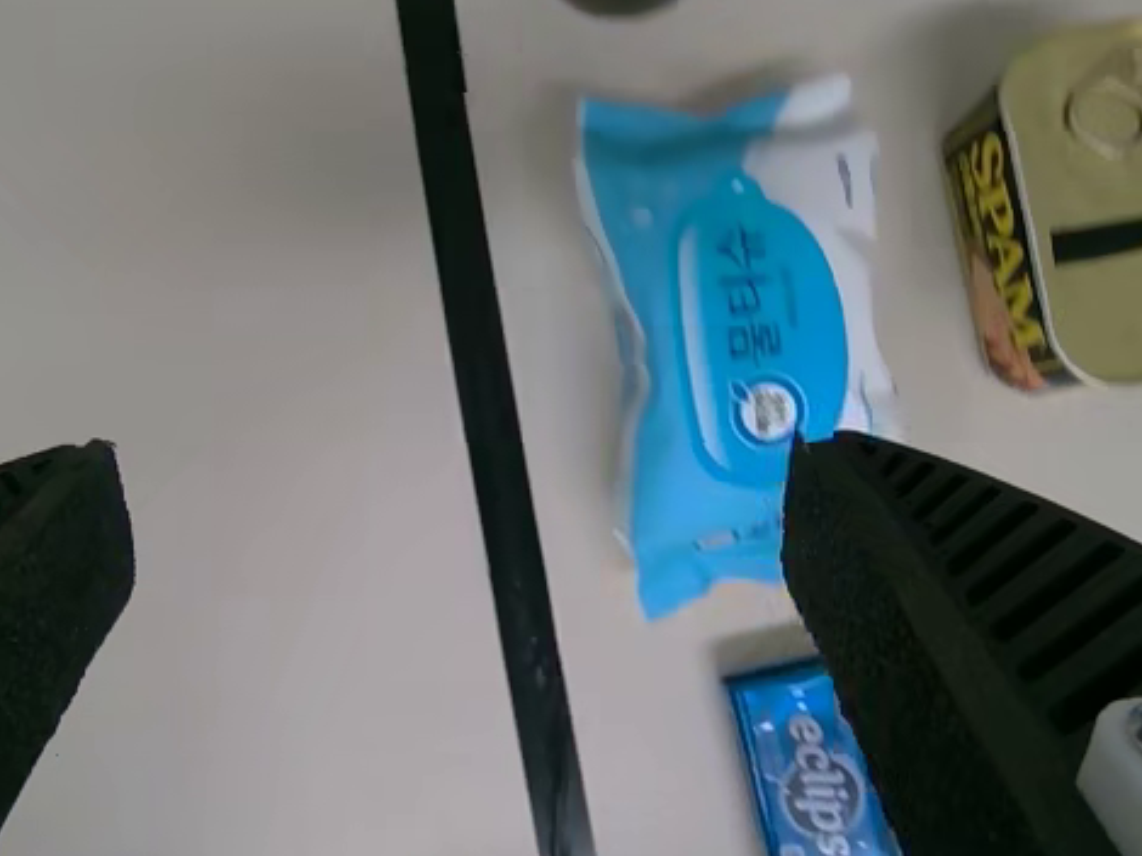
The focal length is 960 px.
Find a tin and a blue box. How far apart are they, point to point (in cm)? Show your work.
Tin: pixel (1101, 258), depth ≈ 27.3 cm
Blue box: pixel (832, 852), depth ≈ 28.5 cm
Gap in the image plane ≈ 19.1 cm
Depth gap = 28.5 - 27.3 = 1.2 cm
Straight-line distance = √(gap in the image plane² + depth gap²) = √(19.1² + 1.2²) = 19.1 cm
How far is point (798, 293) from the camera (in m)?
0.26
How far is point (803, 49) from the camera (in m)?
0.32
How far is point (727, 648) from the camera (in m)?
0.31
